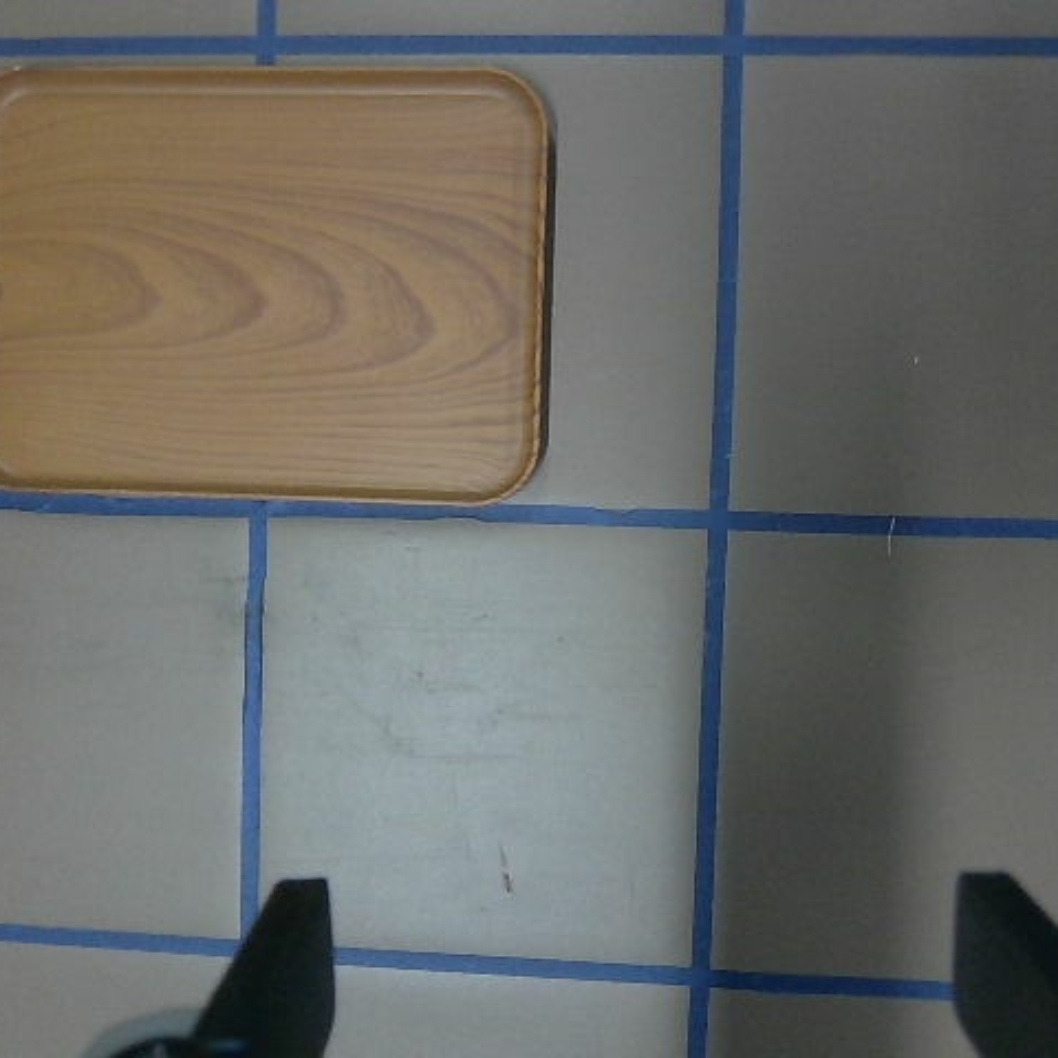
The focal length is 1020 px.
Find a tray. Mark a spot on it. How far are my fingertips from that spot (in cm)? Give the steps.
Where the fingertips would meet: at (636, 898), depth: about 16.0 cm
Tray: at (250, 281), depth: about 53.3 cm
Ahead = object depth - fingertip depth = 53.3 - 16.0 = 37.3 cm
Right of the fingertips: about -17.4 cm
Down from the fingertips: about -18.7 cm
Total distance = sqrt(ahead^2 + right^2 + down^2) = sqrt(37.3^2 + (-17.4)^2 + (-18.7)^2) = 45.2 cm
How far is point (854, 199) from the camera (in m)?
0.512
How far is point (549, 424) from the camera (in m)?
0.527
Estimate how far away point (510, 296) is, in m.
0.524
